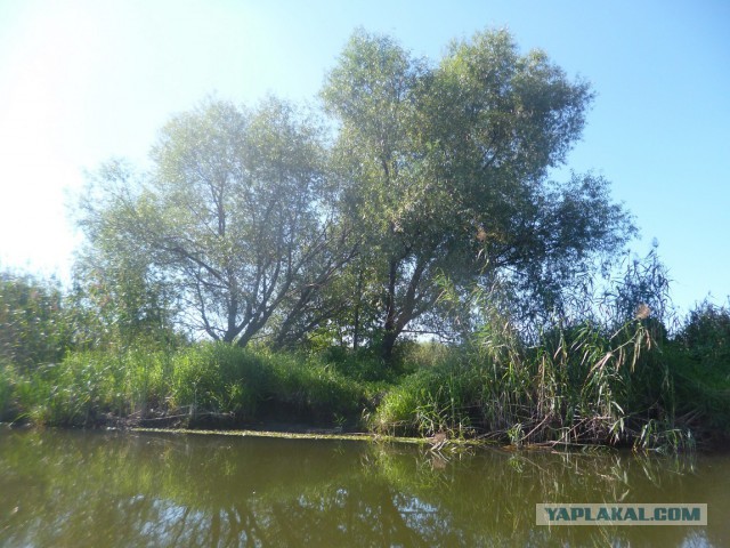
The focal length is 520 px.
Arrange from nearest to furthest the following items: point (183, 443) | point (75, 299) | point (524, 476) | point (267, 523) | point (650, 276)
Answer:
point (267, 523), point (524, 476), point (183, 443), point (650, 276), point (75, 299)

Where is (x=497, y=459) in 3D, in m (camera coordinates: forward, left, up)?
(7.56, -1.91, -2.67)

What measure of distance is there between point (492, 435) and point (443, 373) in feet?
4.46

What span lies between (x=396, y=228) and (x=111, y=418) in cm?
690

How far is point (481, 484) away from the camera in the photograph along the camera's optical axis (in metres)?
6.30

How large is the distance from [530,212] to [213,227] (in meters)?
7.90

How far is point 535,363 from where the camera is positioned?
8.60 m

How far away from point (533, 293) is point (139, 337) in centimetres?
929

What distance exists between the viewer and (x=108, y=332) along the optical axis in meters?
11.8

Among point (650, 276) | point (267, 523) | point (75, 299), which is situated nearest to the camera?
point (267, 523)

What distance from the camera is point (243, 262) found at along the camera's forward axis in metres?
13.0

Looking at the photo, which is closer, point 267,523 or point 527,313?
point 267,523

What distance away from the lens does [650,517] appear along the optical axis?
521 centimetres

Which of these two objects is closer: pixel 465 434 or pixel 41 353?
pixel 465 434

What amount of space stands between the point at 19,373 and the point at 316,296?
22.5 ft

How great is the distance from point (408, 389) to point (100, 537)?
5.74m

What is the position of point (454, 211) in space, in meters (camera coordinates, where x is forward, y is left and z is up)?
(12.02, -2.05, 1.42)

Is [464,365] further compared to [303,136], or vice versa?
[303,136]

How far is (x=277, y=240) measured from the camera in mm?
12984

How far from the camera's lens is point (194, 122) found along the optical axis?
42.3 ft

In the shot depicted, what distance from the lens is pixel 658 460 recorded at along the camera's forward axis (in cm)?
736

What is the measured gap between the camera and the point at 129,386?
372 inches
